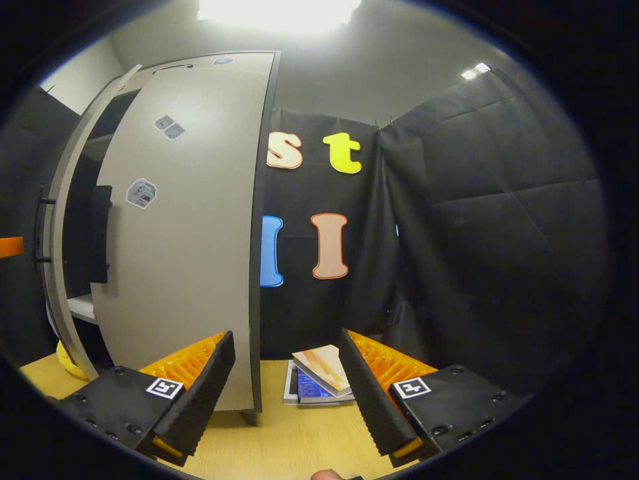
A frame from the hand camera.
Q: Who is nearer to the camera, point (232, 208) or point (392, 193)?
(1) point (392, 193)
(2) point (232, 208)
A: 2
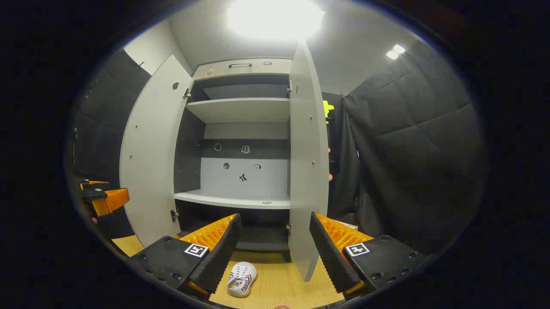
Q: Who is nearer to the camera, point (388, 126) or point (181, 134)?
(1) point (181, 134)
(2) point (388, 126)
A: 1
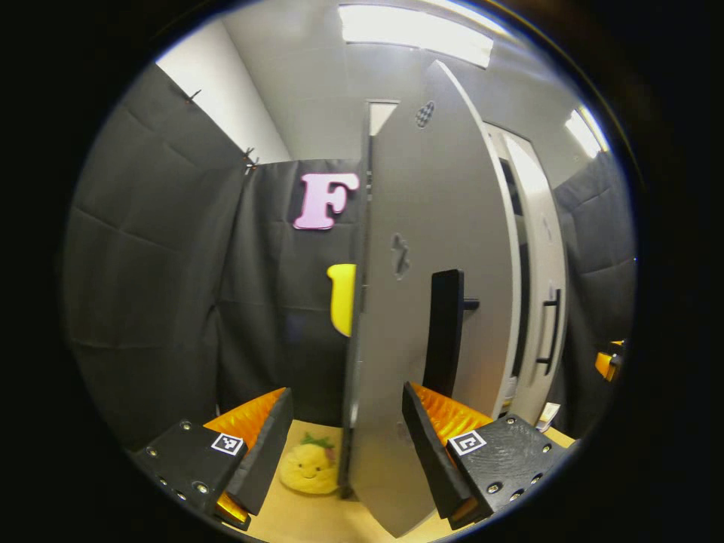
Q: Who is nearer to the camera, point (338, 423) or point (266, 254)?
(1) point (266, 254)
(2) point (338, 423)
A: 2
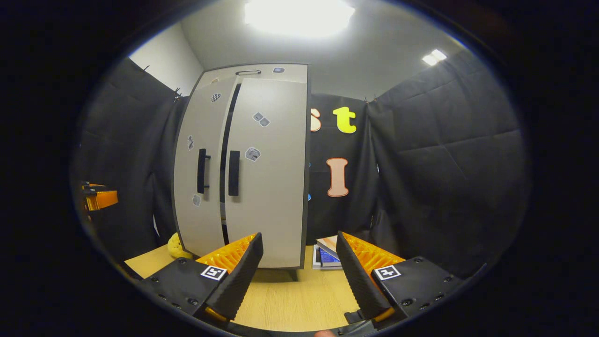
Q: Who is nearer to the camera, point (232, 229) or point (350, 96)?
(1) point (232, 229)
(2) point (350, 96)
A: 1
